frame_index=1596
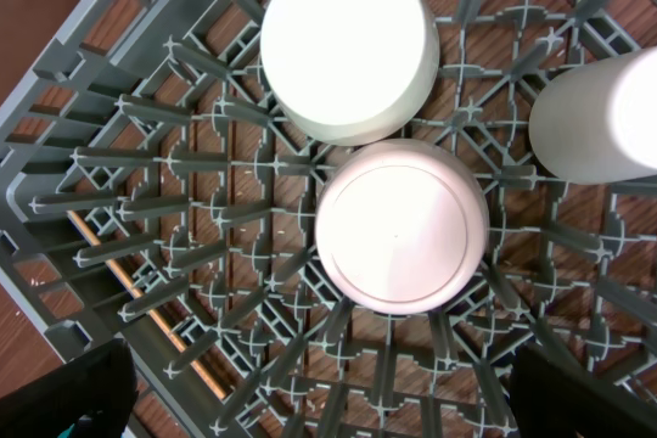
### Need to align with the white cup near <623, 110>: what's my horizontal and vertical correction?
Right 5.5 inches, up 1.6 inches.

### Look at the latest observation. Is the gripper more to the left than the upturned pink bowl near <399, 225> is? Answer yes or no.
Yes.

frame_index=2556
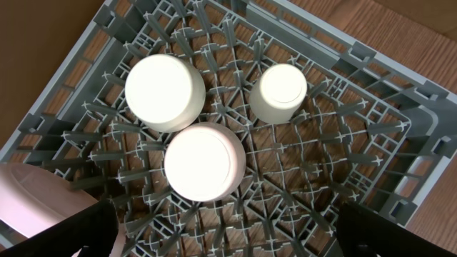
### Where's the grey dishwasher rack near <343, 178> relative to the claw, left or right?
Right.

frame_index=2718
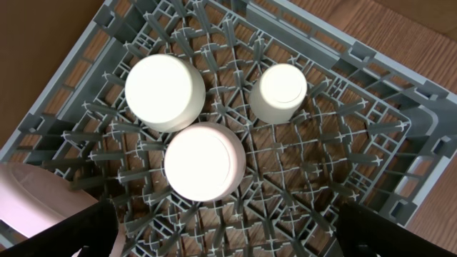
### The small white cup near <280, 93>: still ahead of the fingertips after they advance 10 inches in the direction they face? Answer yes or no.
No.

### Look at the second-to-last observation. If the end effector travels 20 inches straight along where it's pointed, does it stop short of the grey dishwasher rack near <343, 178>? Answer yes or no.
No.

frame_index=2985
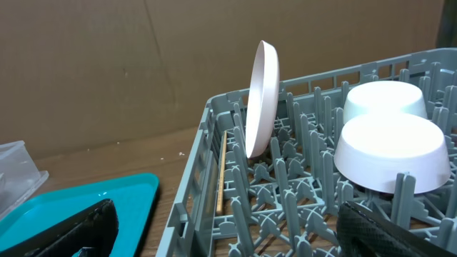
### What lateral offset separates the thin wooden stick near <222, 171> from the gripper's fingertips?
Left 0.3 inches.

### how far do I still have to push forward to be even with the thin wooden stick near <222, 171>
Around 9.9 inches.

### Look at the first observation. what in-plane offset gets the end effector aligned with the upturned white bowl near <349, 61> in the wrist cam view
Right 0.6 inches, up 2.3 inches.

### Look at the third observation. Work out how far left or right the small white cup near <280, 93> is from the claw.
Right 2.5 inches.

